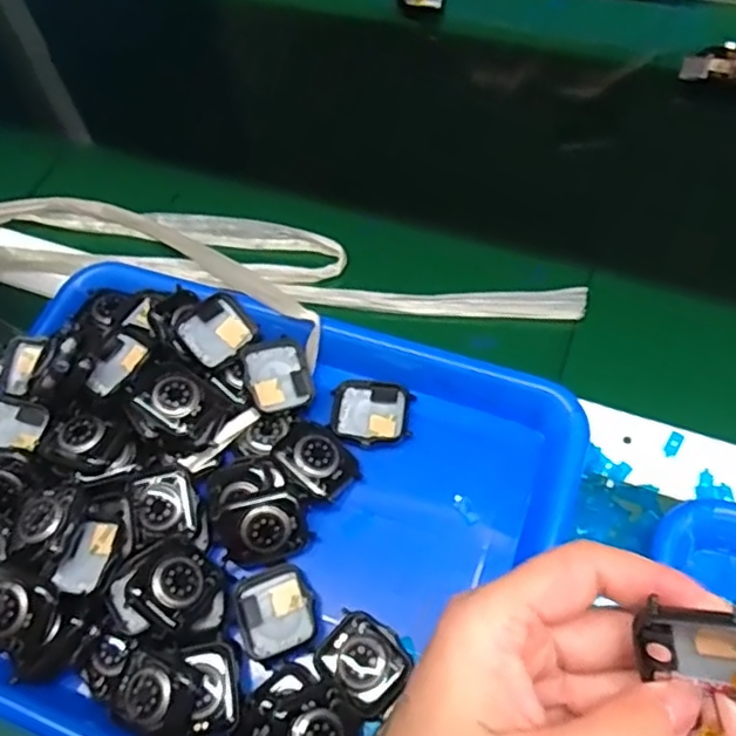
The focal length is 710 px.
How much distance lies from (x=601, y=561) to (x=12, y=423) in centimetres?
33.6

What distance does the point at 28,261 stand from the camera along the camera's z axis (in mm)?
484

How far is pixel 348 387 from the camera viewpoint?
1.365 ft

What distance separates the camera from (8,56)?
3.090ft

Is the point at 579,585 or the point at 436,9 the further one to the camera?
the point at 436,9

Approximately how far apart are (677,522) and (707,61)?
364mm

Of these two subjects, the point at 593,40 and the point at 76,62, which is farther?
the point at 76,62

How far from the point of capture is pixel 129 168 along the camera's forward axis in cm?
126.9

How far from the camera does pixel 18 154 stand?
1.069 meters

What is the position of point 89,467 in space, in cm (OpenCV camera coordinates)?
(-14.9, 5.3, 38.0)

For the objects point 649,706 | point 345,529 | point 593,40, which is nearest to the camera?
point 649,706

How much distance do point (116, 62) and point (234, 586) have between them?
101.0cm

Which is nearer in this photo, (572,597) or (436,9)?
(572,597)

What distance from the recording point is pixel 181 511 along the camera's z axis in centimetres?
37.8

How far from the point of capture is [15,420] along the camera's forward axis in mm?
407

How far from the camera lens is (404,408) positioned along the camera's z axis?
0.408 metres

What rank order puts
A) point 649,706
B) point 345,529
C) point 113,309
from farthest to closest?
point 113,309, point 345,529, point 649,706

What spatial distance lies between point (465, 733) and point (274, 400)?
241mm

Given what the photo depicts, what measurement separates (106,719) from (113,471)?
0.400ft

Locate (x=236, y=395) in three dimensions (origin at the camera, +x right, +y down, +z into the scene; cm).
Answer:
(-7.7, 1.6, 41.2)

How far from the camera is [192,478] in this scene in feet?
1.260

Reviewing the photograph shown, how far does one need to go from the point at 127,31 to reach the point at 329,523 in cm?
99.8

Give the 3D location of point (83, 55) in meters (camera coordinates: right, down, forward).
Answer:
(-0.423, -0.465, 1.054)
